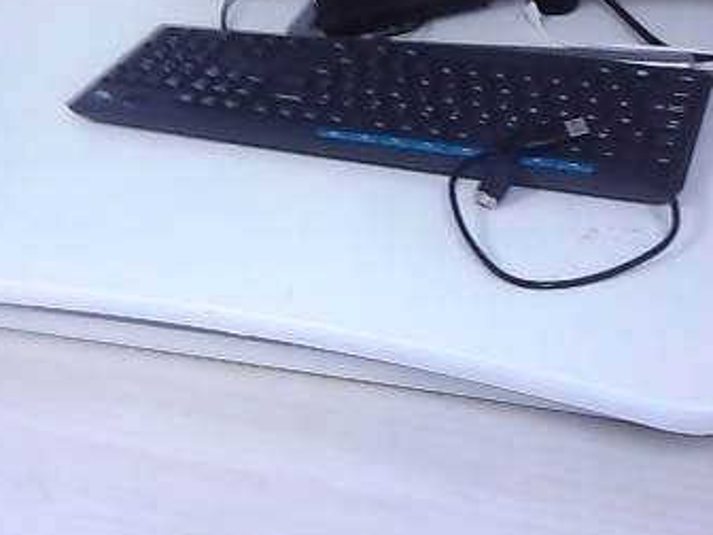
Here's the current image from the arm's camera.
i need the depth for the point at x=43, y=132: 71.8 cm
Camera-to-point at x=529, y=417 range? 53.8 cm
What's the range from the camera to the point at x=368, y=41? 72.8 cm
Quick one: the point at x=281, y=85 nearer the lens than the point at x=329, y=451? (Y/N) N
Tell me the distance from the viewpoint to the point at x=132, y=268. 58.0 cm
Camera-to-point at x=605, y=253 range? 54.7 cm
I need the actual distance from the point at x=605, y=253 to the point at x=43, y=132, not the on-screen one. 42.4 cm
